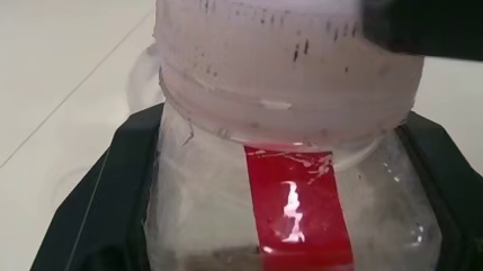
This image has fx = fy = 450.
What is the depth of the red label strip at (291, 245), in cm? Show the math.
Physical size ≈ 1.1 cm
Edges: (260, 249), (349, 240)
Apparent size = √((349 - 260)² + (249 - 240)²) = 89 px
Distance = focal length × physical size / apparent size = 450 × 1.1 / 89 = 5.6 cm
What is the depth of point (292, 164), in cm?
6.2
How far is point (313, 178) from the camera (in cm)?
6.1
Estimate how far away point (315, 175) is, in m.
0.062
